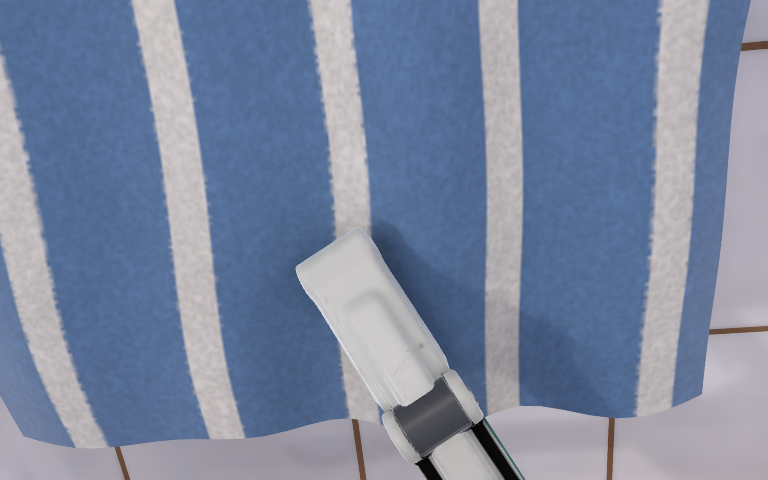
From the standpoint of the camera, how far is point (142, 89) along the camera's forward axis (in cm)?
22.0

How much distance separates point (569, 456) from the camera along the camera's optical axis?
419 millimetres

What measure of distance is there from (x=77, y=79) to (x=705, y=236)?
21.2 centimetres

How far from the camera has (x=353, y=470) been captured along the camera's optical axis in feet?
1.415

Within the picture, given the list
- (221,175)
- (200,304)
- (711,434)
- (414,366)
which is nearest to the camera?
(414,366)

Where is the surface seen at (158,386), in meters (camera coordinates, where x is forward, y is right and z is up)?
(0.264, -0.087, -0.056)

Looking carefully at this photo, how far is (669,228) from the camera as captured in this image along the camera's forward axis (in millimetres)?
224

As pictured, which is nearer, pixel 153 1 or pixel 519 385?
pixel 153 1

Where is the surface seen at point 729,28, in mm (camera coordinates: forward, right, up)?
(206, 104, 63)

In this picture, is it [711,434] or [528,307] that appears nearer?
[528,307]

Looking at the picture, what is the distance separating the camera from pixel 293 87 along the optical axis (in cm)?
22.0

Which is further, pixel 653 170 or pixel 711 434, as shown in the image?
pixel 711 434

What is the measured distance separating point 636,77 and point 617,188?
35 millimetres

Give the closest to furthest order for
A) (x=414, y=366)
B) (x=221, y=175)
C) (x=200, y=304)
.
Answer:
(x=414, y=366) → (x=221, y=175) → (x=200, y=304)

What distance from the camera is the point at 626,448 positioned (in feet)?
1.362

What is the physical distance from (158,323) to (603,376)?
163 millimetres

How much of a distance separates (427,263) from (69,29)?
5.28 inches

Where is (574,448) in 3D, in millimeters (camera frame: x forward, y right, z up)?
(417, 115, -126)

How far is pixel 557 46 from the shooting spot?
0.209 m

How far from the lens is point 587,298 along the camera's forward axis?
0.776ft

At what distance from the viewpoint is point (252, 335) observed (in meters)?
0.253

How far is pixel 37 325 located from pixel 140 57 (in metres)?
0.106
